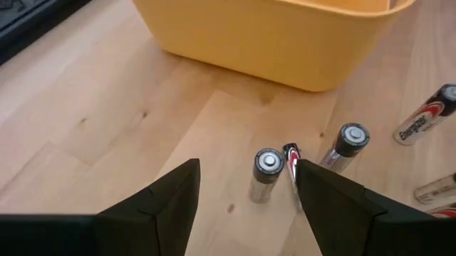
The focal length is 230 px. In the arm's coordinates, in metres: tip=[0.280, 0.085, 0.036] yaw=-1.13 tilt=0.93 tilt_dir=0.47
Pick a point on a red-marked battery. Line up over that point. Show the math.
Red-marked battery: pixel (291, 152)
Spot straight below the gripper: (251, 173)
Error right in the picture ≈ 0.030 m
Error up in the picture ≈ 0.029 m
Picture right, in the arm's axes = (cos(yaw), sin(yaw)) = (cos(-1.13), sin(-1.13)) = (0.427, -0.904)
Picture up, in the arm's axes = (-sin(yaw), cos(yaw)) = (0.904, 0.427)
Move = error right × picture right + error up × picture up = 0.030 × (0.427, -0.904) + 0.029 × (0.904, 0.427) = (0.039, -0.015) m
Goal = tip + move = (0.280, 0.085) + (0.039, -0.015) = (0.319, 0.070) m
Distance to move = √(0.039² + (-0.015)²) = 0.042 m
Already lined up (within 0.02 m)? 0.042 ≥ 0.02, so no
